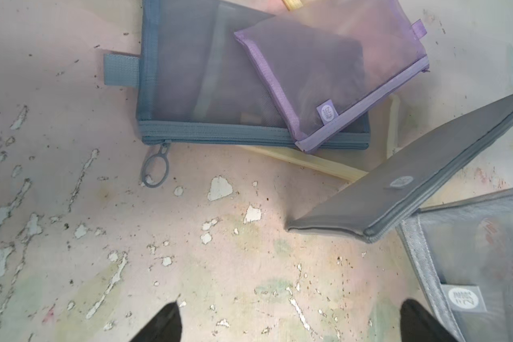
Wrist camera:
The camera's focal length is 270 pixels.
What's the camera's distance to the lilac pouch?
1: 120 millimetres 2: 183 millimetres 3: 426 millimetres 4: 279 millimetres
4
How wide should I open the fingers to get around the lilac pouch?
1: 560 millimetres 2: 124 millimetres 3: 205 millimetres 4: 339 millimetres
2
